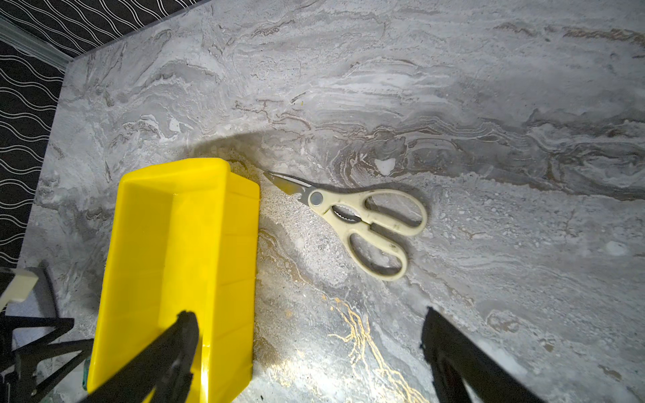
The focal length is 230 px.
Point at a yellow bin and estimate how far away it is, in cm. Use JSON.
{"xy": [184, 228], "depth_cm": 33.6}
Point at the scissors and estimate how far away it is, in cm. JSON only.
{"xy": [319, 199], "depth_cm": 25.6}
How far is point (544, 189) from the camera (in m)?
0.19
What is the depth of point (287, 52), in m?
0.32
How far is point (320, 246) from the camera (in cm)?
25.7
